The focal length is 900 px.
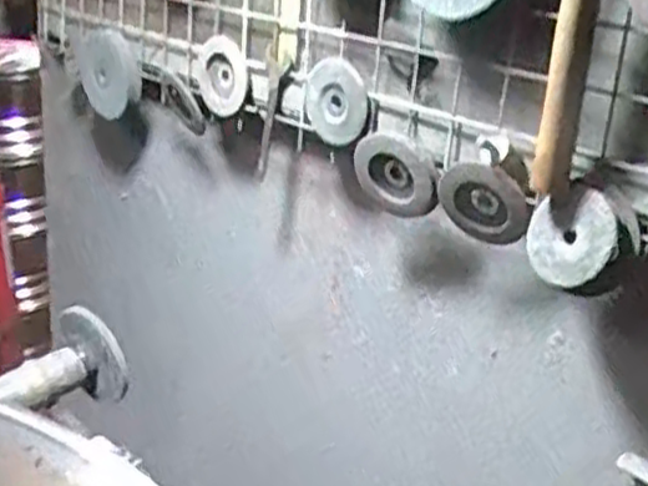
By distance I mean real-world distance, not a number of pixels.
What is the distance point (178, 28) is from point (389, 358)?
501 mm

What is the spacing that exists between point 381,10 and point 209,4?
0.31m

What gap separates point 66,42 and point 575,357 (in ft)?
3.29

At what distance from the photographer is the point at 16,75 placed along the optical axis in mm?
2227

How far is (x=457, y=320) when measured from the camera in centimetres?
94.8

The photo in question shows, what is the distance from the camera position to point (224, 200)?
1.25 m

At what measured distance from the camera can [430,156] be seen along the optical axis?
85.6 centimetres

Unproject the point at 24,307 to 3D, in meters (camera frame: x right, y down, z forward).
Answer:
(-0.794, 0.170, 2.405)

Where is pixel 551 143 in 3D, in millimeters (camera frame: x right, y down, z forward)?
(189, -82, 740)

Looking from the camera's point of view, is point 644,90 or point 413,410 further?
point 413,410

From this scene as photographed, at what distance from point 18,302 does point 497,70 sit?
1.89 meters

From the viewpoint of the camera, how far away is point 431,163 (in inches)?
33.33

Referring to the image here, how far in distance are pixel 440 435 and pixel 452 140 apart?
0.38 meters

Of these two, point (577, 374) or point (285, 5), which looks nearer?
point (577, 374)

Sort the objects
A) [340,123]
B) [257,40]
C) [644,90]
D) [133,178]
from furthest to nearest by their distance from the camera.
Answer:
[133,178] → [257,40] → [340,123] → [644,90]

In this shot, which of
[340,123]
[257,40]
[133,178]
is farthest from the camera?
[133,178]

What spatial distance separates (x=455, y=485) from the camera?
1.04m

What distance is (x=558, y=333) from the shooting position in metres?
0.86

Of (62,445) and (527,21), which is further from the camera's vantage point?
(62,445)

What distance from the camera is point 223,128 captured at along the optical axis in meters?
1.12

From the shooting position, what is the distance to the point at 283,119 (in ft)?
3.36

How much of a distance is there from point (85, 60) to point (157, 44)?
199 millimetres

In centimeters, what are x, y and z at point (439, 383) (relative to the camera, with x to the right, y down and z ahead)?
(13.1, 15.9, 101.4)
